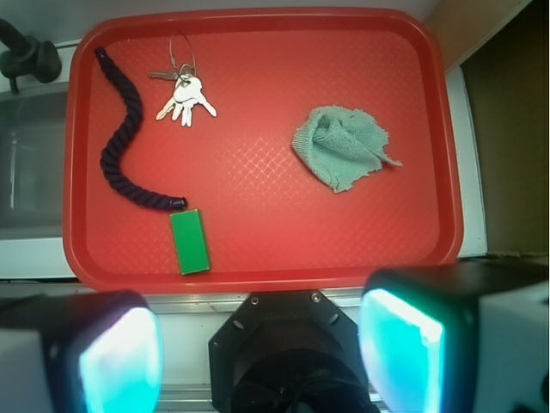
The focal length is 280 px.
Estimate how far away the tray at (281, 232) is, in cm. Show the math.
Real span ≈ 42.3 cm
Edges: (66, 157), (453, 142)
Span in the image = √((453 - 66)² + (157 - 142)²) = 387 px
Distance = focal length · real span / span in the image = 280 · 42.3 / 387 = 30.6 cm
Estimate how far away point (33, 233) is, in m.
0.314
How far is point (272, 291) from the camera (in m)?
0.286
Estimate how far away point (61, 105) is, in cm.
32.4
